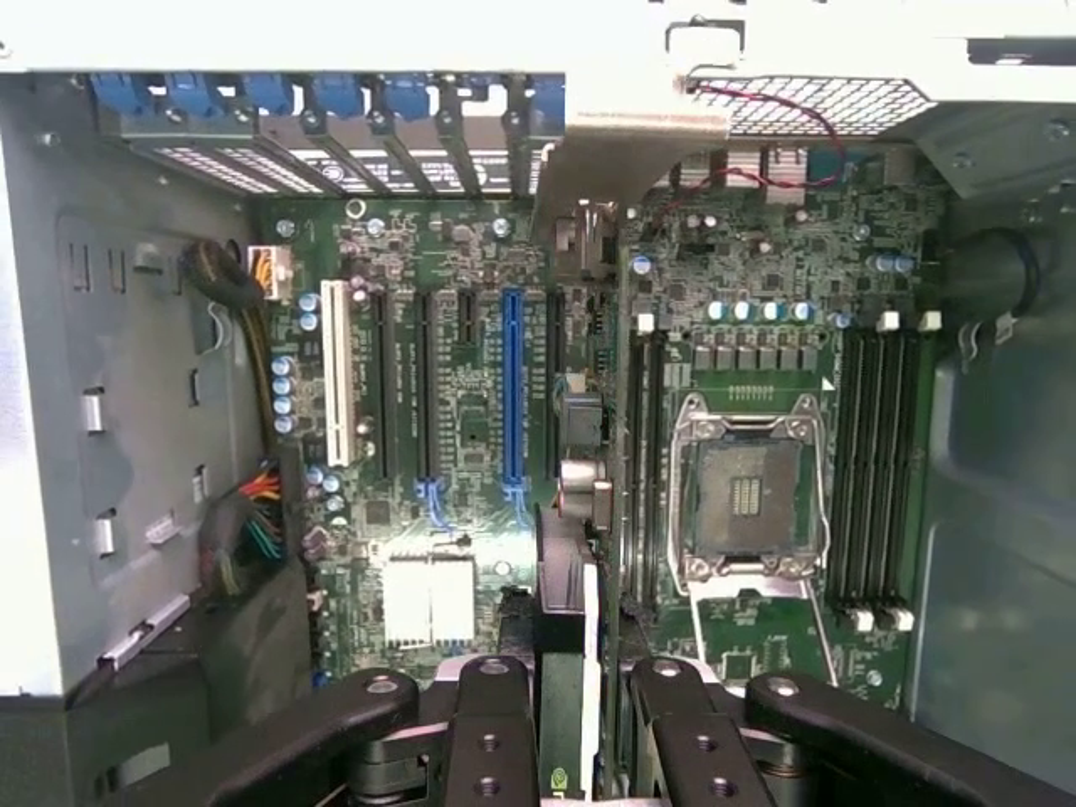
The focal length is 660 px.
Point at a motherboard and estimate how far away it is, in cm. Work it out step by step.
Position in the image: (443, 365)
Edges: (274, 401), (924, 436)
Span in the image = sqrt((924 - 274)**2 + (436 - 401)**2) = 651 px
Real span ~ 31.7 cm
Depth = focal length * real span / span in the image = 660 * 31.7 / 651 = 32.1 cm
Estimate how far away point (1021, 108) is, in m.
0.20
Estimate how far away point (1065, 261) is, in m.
0.24
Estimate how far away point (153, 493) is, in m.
0.23
